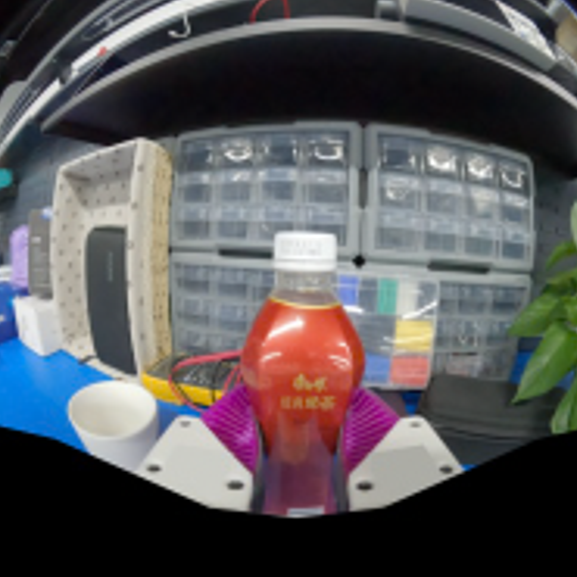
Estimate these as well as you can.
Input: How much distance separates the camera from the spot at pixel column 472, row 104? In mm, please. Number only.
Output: 246
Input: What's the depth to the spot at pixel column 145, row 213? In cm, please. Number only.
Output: 31
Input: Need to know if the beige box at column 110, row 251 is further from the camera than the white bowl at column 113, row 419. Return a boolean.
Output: true
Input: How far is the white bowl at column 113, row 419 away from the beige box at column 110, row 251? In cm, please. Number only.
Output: 22
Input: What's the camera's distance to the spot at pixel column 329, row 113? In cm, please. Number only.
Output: 39
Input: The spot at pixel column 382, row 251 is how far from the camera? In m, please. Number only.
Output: 0.33
